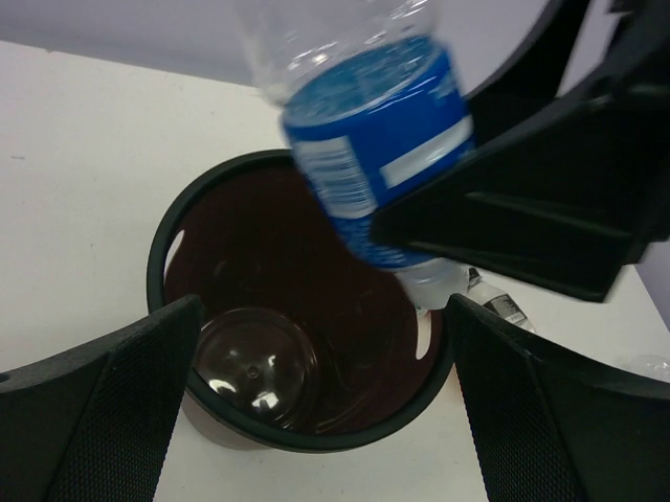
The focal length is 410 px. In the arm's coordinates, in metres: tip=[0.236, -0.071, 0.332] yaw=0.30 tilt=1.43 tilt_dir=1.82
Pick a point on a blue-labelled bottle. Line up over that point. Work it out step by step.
Blue-labelled bottle: pixel (359, 75)
Going straight down, the gripper lands at: (223, 445)
Gap right in the image: about -0.007 m (measured parallel to the ground, though from here the point appears right of the landing spot)
Gap up in the image: about 0.060 m
Image right, in the arm's axes = (cos(yaw), sin(yaw)) = (cos(0.30), sin(0.30)) = (0.955, 0.296)
Image up, in the arm's axes = (-sin(yaw), cos(yaw)) = (-0.296, 0.955)
Move = gap right * image right + gap up * image up = -0.007 * (0.955, 0.296) + 0.060 * (-0.296, 0.955) = (-0.024, 0.055) m
Target = tip + move = (0.236, -0.071) + (-0.024, 0.055) = (0.212, -0.016) m
Distance to move = sqrt((-0.024)^2 + 0.055^2) = 0.060 m
Lined up to begin with (within 0.02 m)? 0.060 >= 0.02, so no
